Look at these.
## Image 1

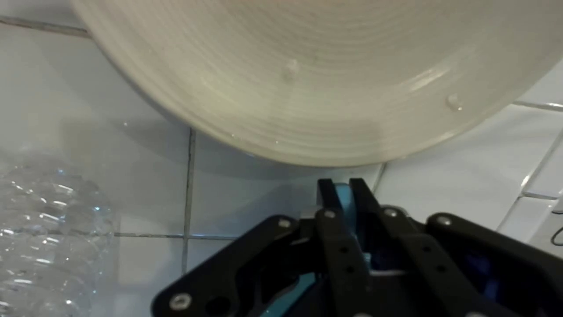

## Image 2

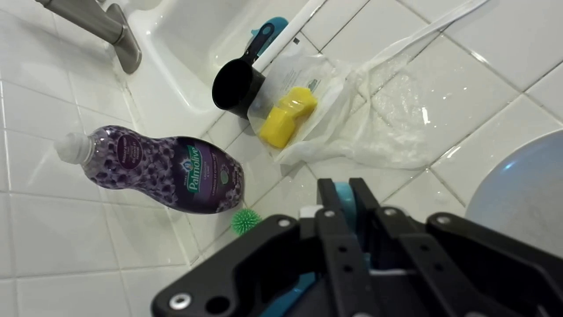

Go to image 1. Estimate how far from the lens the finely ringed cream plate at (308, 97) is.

14.9 cm from the camera.

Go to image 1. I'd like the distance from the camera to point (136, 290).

The depth is 21.4 cm.

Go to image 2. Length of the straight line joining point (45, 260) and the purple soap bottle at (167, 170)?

Close to 16.5 cm.

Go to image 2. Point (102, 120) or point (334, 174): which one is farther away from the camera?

Looks like point (102, 120).

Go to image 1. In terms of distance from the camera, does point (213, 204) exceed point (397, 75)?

Yes

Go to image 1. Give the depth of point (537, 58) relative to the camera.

Point (537, 58) sits about 14.0 cm away.

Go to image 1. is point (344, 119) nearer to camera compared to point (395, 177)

Yes

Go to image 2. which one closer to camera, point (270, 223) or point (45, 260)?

Point (270, 223) is in front.

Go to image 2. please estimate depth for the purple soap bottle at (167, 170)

37.4 cm from the camera.

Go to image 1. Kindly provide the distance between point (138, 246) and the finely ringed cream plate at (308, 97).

Estimated: 13.6 cm.

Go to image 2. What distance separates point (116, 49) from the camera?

Estimated at 77.4 cm.

